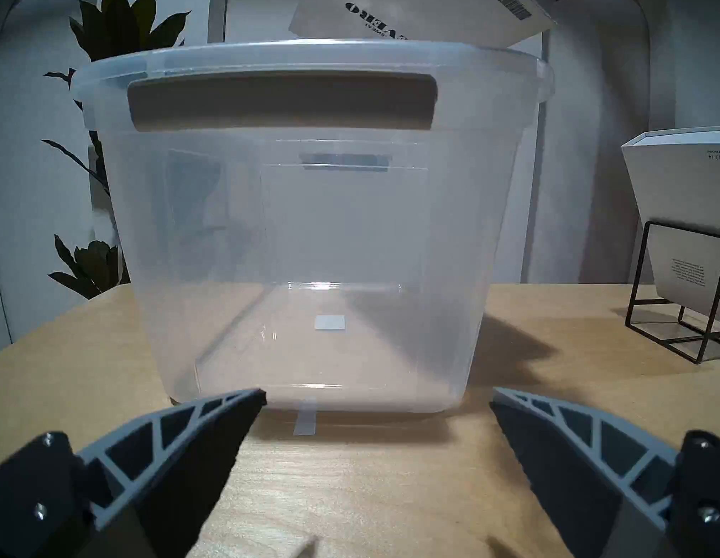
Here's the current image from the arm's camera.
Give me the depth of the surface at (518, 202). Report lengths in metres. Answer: It's 1.398 m away.
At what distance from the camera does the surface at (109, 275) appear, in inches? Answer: The depth is 39.7 in.
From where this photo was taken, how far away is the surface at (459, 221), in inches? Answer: The depth is 8.0 in.
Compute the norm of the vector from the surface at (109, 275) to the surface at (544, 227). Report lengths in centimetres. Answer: I'd say 181.1 cm.
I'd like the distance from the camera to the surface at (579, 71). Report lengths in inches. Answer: Its depth is about 57.6 in.
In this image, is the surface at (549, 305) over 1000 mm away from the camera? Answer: no
